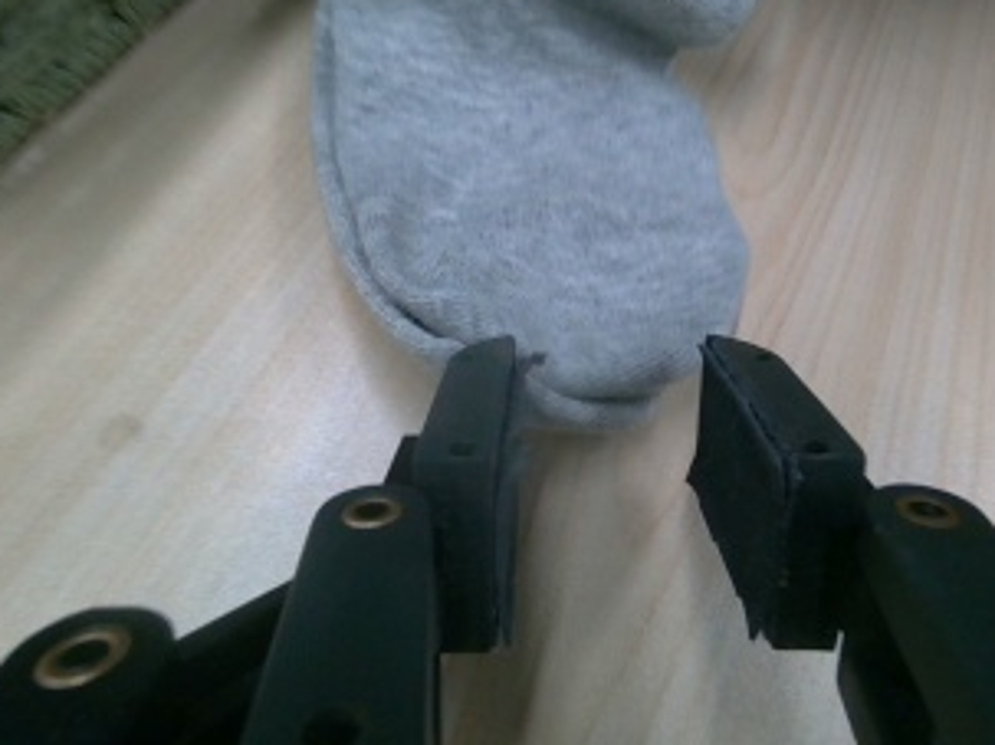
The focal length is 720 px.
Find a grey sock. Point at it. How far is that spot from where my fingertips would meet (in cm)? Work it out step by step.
Where the fingertips would meet: pixel (603, 398), depth ≈ 11.4 cm
Grey sock: pixel (533, 228), depth ≈ 12.3 cm
Ahead = object depth - fingertip depth = 12.3 - 11.4 = 0.9 cm
Right of the fingertips ≈ -1.1 cm
Down from the fingertips ≈ -2.9 cm
Straight-line distance = sqrt(ahead^2 + right^2 + down^2) = sqrt(0.9^2 + (-1.1)^2 + (-2.9)^2) = 3.2 cm
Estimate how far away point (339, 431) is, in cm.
11.6
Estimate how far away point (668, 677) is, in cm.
10.6
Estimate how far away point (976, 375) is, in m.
0.14
